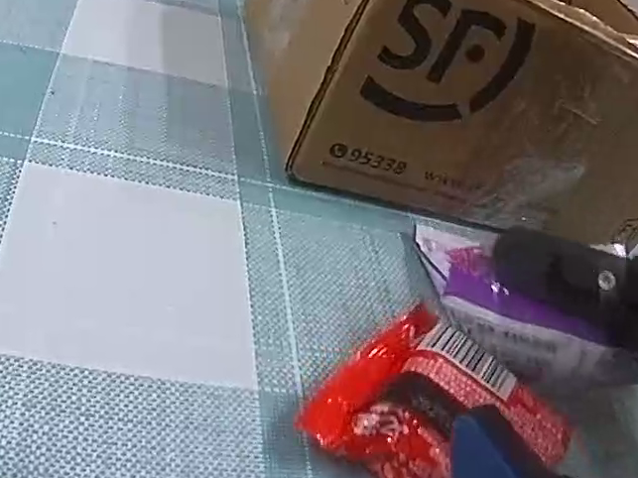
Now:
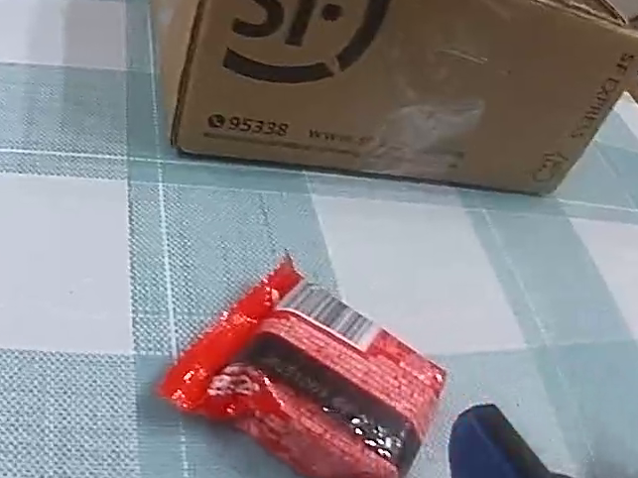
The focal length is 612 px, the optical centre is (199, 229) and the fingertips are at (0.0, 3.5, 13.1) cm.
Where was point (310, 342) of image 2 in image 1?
[456, 386]
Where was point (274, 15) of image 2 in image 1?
[421, 48]
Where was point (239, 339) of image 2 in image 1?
[383, 377]
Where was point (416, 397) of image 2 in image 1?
[549, 450]
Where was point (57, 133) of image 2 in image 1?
[162, 142]
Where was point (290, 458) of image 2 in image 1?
out of view
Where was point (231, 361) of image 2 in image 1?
[376, 399]
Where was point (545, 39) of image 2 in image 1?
out of view
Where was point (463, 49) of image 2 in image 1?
[581, 106]
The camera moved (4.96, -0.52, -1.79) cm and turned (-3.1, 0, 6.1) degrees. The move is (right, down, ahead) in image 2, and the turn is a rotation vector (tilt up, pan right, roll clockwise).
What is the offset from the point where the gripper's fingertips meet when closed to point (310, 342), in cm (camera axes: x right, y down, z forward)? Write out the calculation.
In image 1: (456, 386)
Lens distortion: too large to triangulate
Depth ≈ 20.1 cm
Right of the camera = (x − centre x) × depth / focal length = (310 − 199) × 20.1 / 612 = 3.6 cm
Down from the camera = (y − centre y) × depth / focal length = (342 − 229) × 20.1 / 612 = 3.7 cm
From the fingertips = (right, down, depth) − fingertips = (3.6, 3.7, 20.1) − (0.0, 3.5, 13.1) = (3.6, 0.2, 7.0) cm
Would the fingertips close on that exact spot? no
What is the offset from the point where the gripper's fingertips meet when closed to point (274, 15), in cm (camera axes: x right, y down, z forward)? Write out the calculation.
In image 1: (421, 48)
Lens distortion: too large to triangulate
Depth ≈ 24.5 cm
Right of the camera ≈ 3.1 cm
Down from the camera ≈ -9.0 cm
From the fingertips = (right, down, depth) − fingertips = (3.1, -9.0, 24.5) − (0.0, 3.5, 13.1) = (3.1, -12.5, 11.4) cm
Would the fingertips close on that exact spot? no
